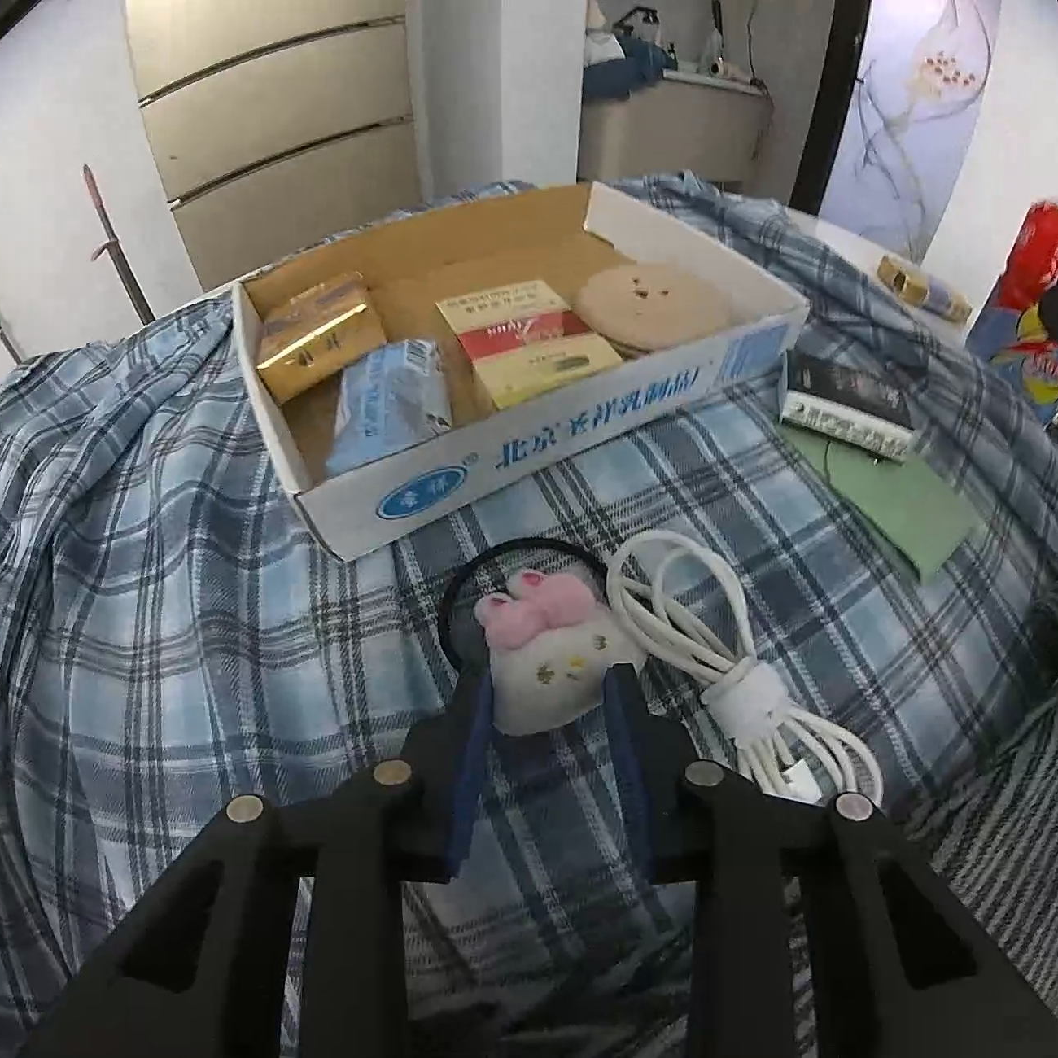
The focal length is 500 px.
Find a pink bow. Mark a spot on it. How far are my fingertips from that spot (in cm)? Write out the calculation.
Where the fingertips would meet: at (547, 679), depth: about 13.1 cm
Pink bow: at (559, 601), depth: about 13.2 cm
Forward = object depth - fingertip depth = 13.2 - 13.1 = 0.1 cm
Right of the fingertips: about 0.3 cm
Down from the fingertips: about -2.1 cm
Distance = sqrt(forward^2 + right^2 + down^2) = sqrt(0.1^2 + 0.3^2 + (-2.1)^2) = 2.1 cm
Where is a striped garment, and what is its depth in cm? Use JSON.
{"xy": [134, 644], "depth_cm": 14.3}
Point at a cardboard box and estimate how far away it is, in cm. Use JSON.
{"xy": [559, 237], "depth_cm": 29.4}
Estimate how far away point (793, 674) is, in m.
0.147
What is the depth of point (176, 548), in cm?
15.6
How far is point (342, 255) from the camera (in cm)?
22.9
